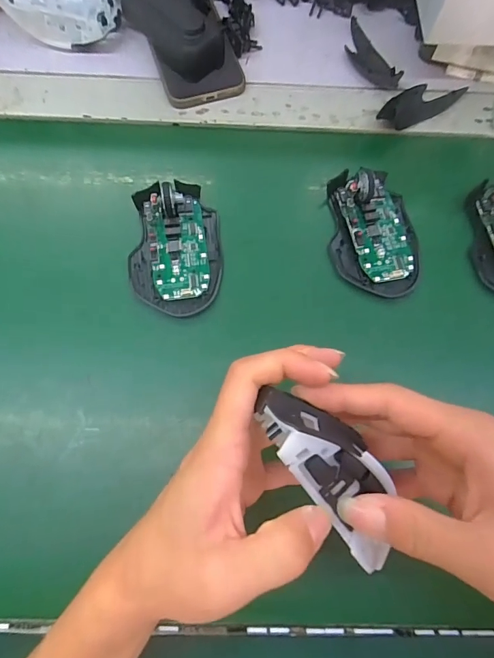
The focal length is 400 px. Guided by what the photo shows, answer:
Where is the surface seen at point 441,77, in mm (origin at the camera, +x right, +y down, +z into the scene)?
(194, -252, 399)

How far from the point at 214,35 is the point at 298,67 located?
8.8 cm

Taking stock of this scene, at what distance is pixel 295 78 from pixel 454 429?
0.370 metres

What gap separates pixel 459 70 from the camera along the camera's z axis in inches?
15.79

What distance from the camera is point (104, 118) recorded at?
377mm

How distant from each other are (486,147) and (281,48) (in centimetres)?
23.0

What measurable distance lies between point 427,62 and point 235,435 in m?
0.431

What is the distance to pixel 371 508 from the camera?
18.3cm

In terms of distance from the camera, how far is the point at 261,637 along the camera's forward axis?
0.888 ft

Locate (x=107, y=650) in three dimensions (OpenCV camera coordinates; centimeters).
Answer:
(-6.4, 14.7, 18.8)

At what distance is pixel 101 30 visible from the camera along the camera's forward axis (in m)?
0.382

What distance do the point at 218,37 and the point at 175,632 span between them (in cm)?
48.3

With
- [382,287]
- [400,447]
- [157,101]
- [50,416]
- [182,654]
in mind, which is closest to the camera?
[400,447]

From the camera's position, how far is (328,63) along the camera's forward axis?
405 mm

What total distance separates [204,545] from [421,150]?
1.321 feet

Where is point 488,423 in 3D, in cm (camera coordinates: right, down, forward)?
(10.8, 4.2, 18.2)

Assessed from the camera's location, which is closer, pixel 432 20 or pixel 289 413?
pixel 289 413

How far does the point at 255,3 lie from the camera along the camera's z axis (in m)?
0.424

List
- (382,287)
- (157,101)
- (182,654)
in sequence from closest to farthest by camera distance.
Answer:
(182,654), (382,287), (157,101)

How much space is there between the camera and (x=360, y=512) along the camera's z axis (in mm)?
184

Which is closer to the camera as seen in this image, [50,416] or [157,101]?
[50,416]

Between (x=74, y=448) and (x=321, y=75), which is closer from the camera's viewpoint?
(x=74, y=448)

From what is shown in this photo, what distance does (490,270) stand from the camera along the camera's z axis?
0.339 m
